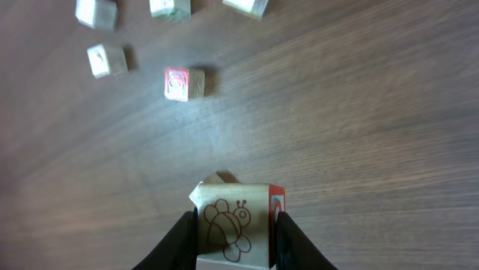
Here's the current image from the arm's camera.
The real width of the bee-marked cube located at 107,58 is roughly 4.0 centimeters.
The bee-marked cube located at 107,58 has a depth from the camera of 28.3 centimeters.
